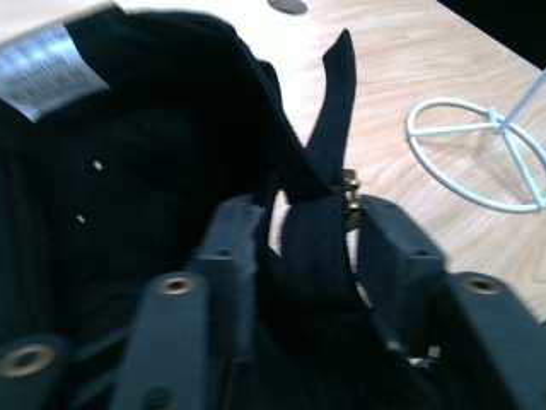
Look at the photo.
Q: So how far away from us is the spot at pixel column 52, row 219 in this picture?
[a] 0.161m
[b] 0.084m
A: a
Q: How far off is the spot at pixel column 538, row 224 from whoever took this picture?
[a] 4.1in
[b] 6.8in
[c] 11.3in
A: c
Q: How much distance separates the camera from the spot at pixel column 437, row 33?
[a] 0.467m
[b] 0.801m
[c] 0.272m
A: a
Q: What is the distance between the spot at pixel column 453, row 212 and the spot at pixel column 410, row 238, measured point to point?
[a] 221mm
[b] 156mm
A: a
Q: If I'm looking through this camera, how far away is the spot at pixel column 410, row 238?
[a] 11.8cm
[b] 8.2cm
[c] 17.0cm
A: b
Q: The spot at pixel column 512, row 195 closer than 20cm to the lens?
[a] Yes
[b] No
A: b
